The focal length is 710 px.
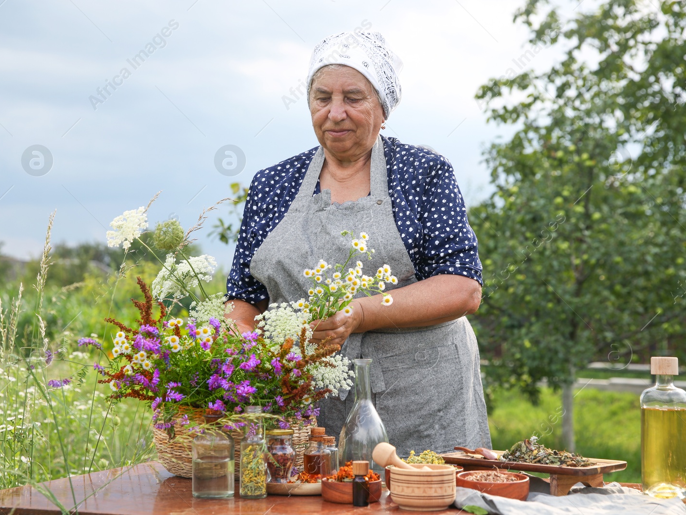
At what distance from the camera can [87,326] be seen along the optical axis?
28.8 feet

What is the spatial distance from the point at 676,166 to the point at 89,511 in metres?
6.42

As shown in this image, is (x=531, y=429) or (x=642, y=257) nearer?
(x=642, y=257)

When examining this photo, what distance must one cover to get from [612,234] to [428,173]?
4.06 meters

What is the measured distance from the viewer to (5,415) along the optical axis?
2.61m

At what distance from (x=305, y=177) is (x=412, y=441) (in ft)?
3.09

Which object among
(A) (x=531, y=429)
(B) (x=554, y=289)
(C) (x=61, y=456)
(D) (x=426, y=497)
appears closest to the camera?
(D) (x=426, y=497)

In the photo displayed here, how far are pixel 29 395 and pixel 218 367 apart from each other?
186 centimetres

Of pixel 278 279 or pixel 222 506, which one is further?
pixel 278 279

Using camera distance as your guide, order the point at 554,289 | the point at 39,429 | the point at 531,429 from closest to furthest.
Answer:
the point at 39,429 < the point at 554,289 < the point at 531,429

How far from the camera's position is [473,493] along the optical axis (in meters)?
1.47

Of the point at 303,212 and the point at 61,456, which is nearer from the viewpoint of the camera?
the point at 303,212

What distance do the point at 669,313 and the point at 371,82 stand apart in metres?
4.92

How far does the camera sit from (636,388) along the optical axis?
11.3m

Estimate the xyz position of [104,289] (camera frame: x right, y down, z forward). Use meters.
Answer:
(-1.01, 0.14, 2.99)

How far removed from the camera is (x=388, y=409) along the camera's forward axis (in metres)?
2.15

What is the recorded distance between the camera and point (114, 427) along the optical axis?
307 centimetres

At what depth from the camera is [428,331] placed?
7.17 feet

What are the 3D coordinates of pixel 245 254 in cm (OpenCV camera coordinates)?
(-33, -1, 240)

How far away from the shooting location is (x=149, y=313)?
172 cm

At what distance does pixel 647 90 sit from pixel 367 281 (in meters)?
5.77

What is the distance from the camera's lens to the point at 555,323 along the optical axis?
5.90 meters

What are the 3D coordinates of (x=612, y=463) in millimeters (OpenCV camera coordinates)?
(650, 495, 1723)
